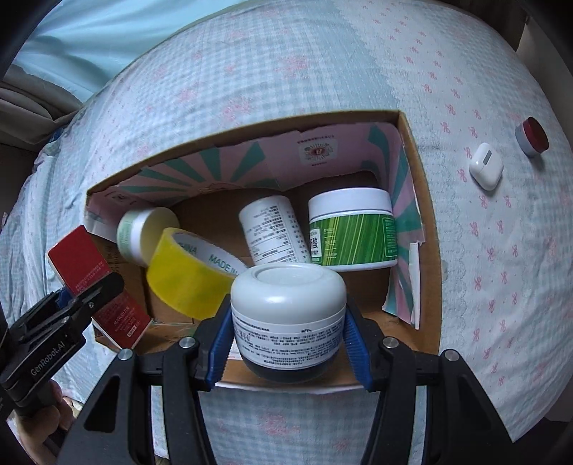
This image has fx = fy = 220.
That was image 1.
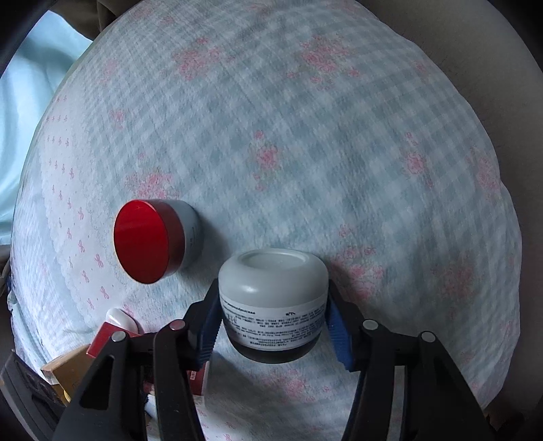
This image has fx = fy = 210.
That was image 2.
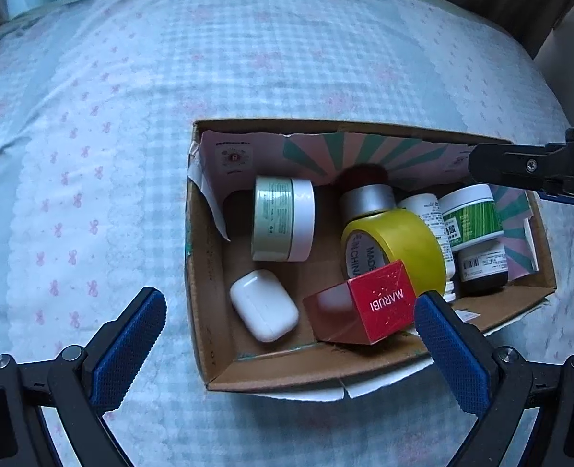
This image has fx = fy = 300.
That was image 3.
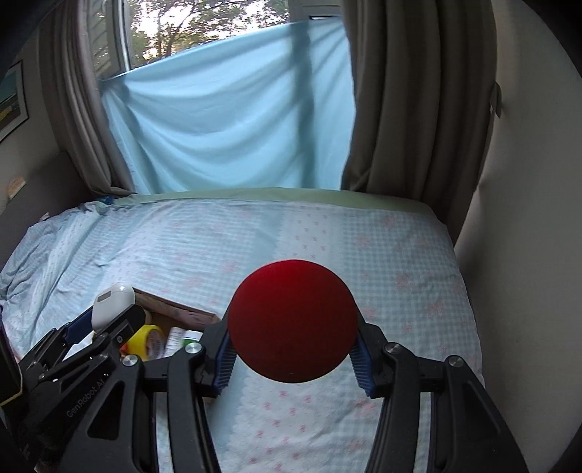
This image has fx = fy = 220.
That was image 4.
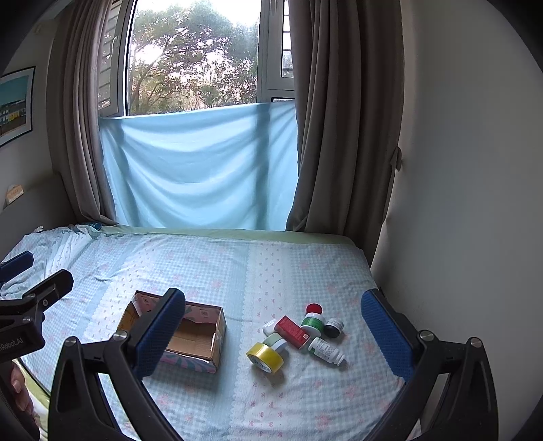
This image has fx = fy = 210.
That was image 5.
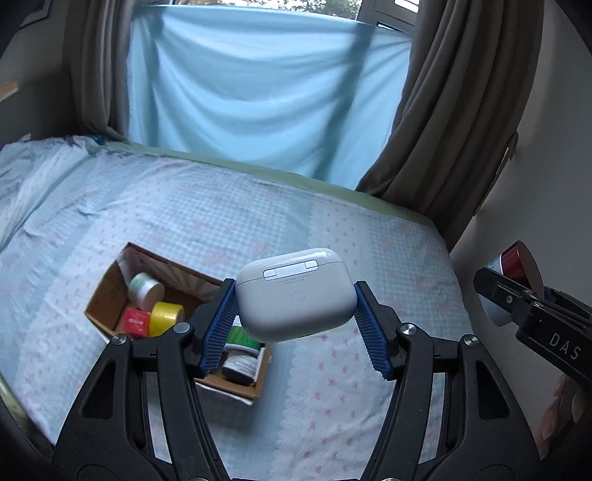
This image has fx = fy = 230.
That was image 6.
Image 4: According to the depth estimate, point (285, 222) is 65.6 cm from the camera.
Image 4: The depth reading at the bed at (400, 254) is 53.7 cm.
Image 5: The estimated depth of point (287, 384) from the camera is 45.0 cm.
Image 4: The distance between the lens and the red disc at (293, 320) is 7.8 cm.
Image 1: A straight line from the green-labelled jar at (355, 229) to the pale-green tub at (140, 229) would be 19.0 cm long.
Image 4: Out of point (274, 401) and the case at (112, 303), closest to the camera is the case at (112, 303).
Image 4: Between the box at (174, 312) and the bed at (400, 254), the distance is 56.6 cm.
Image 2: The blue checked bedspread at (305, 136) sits 11.6 cm from the camera.
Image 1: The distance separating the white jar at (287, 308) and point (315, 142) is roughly 11.6 cm.
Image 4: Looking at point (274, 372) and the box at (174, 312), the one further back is the box at (174, 312).
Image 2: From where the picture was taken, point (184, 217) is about 12.2 cm away.
